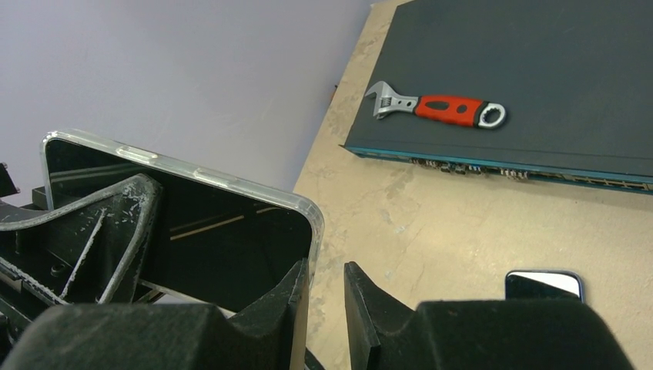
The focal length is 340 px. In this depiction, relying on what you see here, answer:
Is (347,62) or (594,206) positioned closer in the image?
(594,206)

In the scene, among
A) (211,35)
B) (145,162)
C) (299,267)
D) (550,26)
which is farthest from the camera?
(211,35)

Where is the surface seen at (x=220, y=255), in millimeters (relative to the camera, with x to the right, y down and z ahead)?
(-54, 32, 161)

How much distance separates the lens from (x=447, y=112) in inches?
17.26

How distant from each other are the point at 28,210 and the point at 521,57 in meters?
0.48

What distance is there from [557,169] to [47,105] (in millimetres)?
700

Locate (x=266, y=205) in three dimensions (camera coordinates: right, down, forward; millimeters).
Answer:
(-29, 7, 145)

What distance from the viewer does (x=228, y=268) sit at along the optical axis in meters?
0.16

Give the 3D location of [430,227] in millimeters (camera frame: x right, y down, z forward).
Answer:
(137, 54, 470)

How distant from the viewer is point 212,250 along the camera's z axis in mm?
161

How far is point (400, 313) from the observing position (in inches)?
3.21

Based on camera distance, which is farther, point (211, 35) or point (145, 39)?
point (211, 35)

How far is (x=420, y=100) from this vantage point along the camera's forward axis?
1.583ft

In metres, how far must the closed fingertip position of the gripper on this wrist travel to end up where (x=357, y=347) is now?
0.06

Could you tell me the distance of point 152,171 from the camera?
0.501ft

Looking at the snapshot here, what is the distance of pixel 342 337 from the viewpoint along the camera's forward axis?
0.52 metres

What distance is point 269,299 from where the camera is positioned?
0.09 meters

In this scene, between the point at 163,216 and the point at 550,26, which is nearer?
the point at 163,216

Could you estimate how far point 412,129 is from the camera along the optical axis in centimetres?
49.2

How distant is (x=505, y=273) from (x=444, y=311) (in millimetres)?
394

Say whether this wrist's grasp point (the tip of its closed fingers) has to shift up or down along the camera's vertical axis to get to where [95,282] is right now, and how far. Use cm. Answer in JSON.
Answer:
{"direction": "down", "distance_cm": 2.1}

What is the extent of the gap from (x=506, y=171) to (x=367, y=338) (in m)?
0.37

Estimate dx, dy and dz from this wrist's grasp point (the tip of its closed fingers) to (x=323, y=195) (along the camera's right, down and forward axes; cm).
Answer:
(-1.8, -1.5, 52.9)

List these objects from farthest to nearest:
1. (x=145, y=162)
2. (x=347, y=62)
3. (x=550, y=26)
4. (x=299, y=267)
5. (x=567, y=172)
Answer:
(x=347, y=62)
(x=550, y=26)
(x=567, y=172)
(x=145, y=162)
(x=299, y=267)

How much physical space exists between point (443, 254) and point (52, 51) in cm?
64.6

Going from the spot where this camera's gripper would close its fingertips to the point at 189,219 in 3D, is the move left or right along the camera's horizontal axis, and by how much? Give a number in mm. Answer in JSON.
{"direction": "left", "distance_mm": 65}
